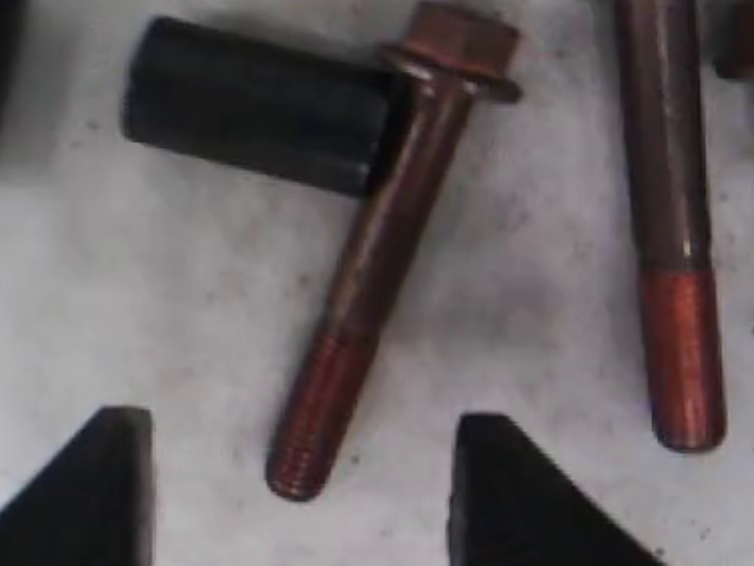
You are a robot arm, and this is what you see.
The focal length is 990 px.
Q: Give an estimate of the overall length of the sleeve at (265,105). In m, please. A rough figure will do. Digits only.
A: 0.04
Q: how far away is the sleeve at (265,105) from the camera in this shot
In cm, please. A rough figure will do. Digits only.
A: 13
